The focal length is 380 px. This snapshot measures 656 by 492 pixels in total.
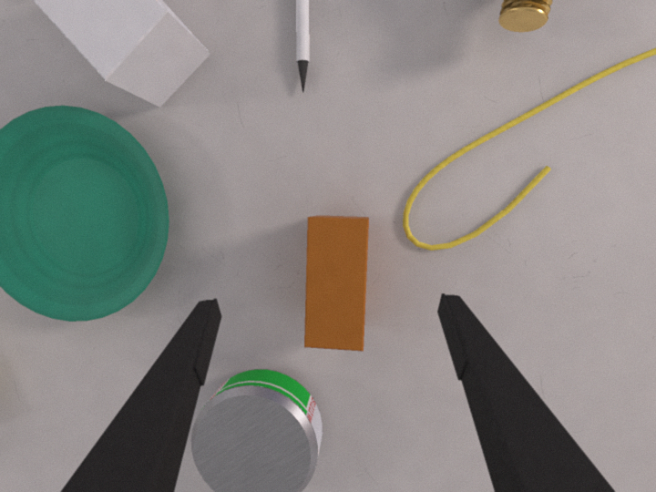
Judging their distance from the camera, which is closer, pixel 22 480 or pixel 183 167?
pixel 183 167

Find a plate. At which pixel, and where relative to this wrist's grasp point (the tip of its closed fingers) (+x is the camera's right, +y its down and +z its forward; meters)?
(77, 214), offset (-0.180, -0.039, 0.169)

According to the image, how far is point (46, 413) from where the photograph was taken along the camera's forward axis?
299 millimetres

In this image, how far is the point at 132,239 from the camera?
0.274m

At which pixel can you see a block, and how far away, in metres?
[336,281], 0.216 metres

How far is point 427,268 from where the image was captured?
0.851 feet

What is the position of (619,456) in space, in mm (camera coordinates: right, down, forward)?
(197, 142, 259)

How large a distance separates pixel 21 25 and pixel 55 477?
34.1 centimetres

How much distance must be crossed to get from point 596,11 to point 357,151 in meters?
0.166

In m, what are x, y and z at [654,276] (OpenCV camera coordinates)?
(0.209, 0.020, 0.246)

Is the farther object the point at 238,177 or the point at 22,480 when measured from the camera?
the point at 22,480

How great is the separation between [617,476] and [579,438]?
3.7cm

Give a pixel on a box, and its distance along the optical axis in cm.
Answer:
(130, 43), 20.6 cm

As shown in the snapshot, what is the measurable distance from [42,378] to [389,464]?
27.1cm

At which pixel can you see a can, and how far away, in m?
(258, 435), 0.246 m

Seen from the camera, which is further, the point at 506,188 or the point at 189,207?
the point at 189,207

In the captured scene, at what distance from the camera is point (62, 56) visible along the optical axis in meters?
0.270

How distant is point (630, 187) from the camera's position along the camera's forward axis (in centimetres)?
24.2

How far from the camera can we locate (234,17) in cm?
25.6

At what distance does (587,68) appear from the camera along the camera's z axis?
0.780 ft

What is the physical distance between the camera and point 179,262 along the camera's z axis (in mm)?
276
